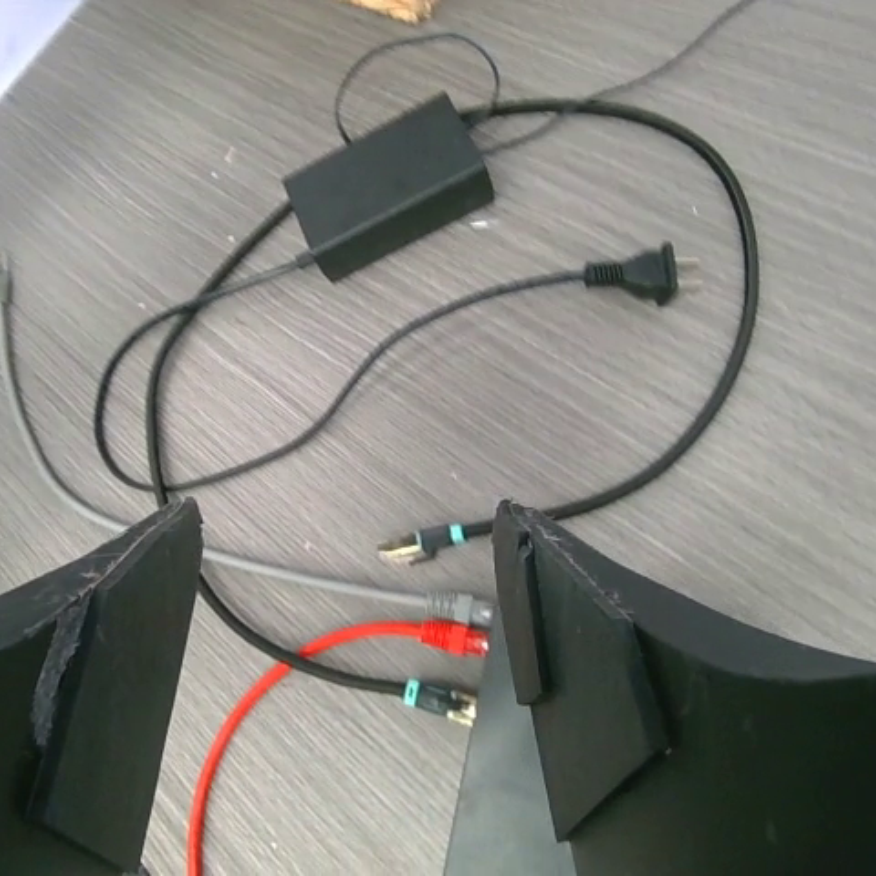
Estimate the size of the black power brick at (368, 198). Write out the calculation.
Real size ~ 10.2 cm
Opposite edges: (304, 233), (473, 143)
Size in pixels = sqrt((473 - 304)**2 + (233 - 143)**2) = 191 px
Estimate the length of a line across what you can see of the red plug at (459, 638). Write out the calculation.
Real size ~ 3.0 cm
Opposite edges: (422, 632), (487, 644)
Size in pixels = sqrt((487 - 422)**2 + (644 - 632)**2) = 66 px
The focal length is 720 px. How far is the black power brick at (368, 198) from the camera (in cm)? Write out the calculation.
Distance = focal length * real size / size in pixels = 720 * 10.2 / 191 = 38.5 cm
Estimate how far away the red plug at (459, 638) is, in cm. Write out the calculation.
Distance = focal length * real size / size in pixels = 720 * 3.0 / 66 = 32.7 cm
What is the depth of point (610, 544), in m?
0.329
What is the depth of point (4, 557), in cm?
44.0
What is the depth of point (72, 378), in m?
0.465
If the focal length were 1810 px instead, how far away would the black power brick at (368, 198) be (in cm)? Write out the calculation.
Distance = focal length * real size / size in pixels = 1810 * 10.2 / 191 = 96.7 cm
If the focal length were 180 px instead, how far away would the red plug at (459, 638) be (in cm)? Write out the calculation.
Distance = focal length * real size / size in pixels = 180 * 3.0 / 66 = 8.2 cm
